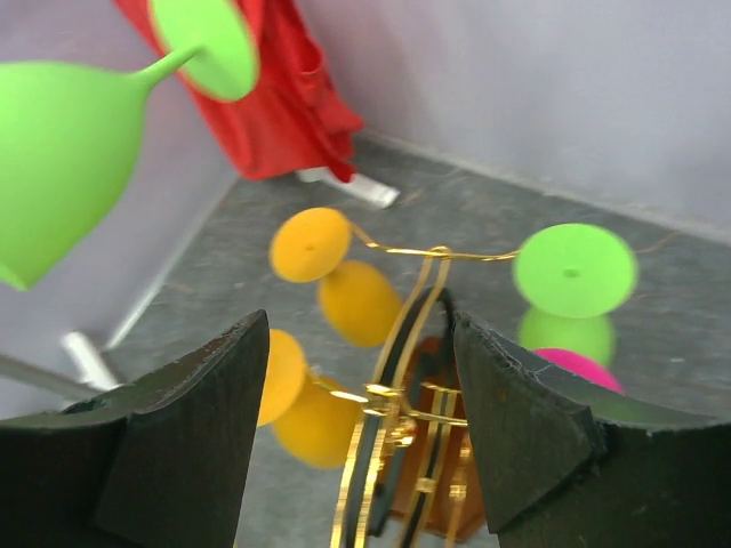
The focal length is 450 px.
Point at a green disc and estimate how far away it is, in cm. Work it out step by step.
Location: (575, 271)
Edge pixels: (514, 271), (636, 271)
Apparent span = 636 - 514 = 122 px
True span ≈ 7.9 cm
Depth = focal length · true span / apparent span = 450 · 7.9 / 122 = 29.1 cm
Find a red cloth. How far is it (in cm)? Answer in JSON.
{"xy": [292, 125], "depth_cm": 55.4}
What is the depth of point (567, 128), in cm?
51.6
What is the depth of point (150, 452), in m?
0.067
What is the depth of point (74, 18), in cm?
59.9
